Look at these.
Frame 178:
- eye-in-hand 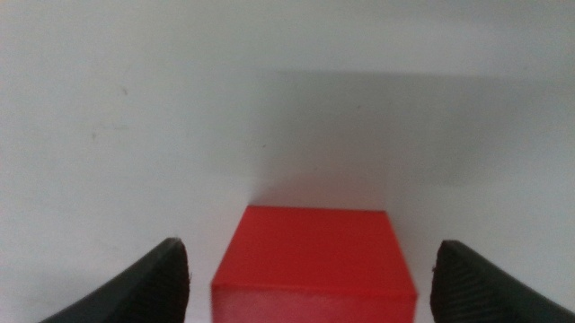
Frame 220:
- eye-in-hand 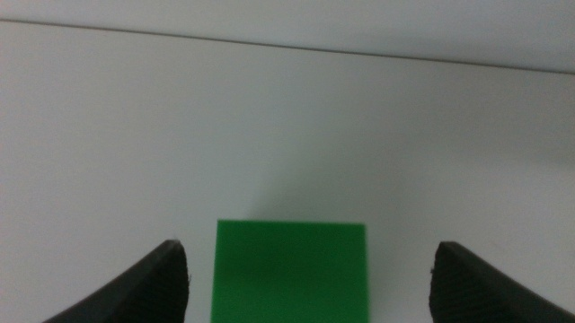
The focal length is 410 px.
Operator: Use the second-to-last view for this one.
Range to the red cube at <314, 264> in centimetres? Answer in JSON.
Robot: {"value_cm": 12}
